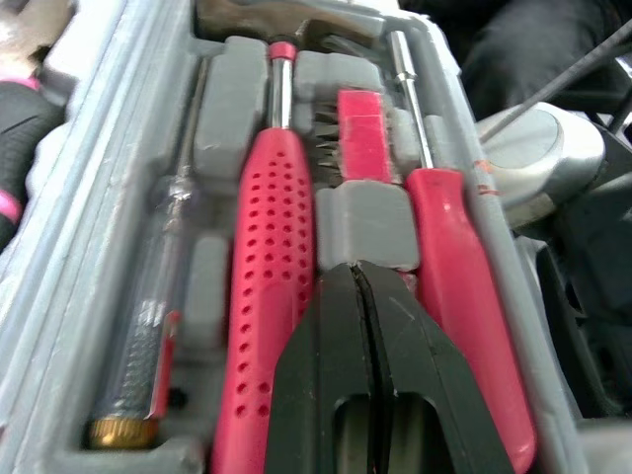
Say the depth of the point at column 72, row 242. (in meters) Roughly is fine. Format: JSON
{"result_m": 0.09}
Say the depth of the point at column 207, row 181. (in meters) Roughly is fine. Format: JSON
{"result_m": 0.12}
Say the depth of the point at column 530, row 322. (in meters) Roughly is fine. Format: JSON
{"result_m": 0.11}
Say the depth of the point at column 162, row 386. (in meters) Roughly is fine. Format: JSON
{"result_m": 0.08}
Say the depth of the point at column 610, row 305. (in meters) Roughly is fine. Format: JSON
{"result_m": 0.21}
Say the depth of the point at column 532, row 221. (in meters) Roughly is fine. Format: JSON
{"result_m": 0.27}
